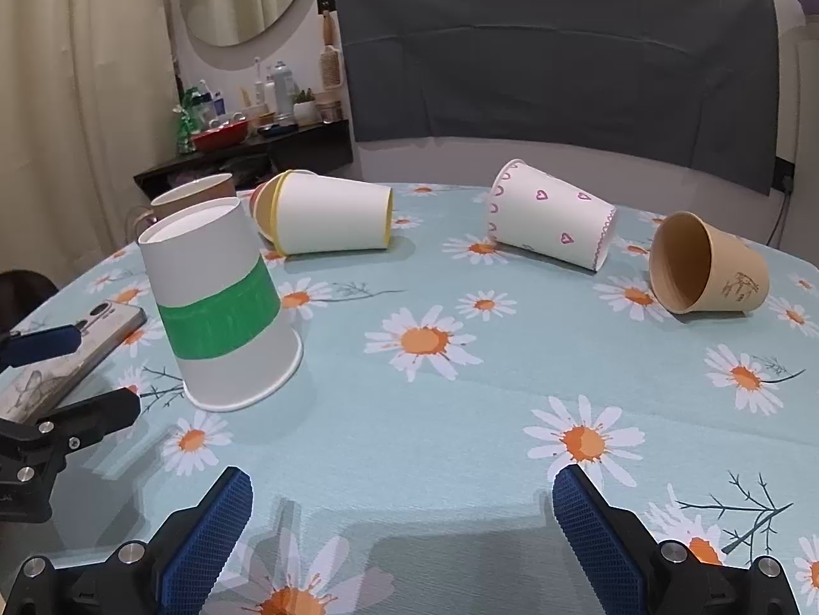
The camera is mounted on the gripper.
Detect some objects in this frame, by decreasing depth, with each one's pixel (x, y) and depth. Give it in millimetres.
1. red bowl: [231, 134], 860 mm
2. brown paper cup: [206, 189], 338 mm
3. white yellow paper cup: [299, 212], 284 mm
4. white yellow paper cup: [528, 208], 258 mm
5. brown paper cup: [695, 265], 224 mm
6. white green paper cup: [229, 335], 168 mm

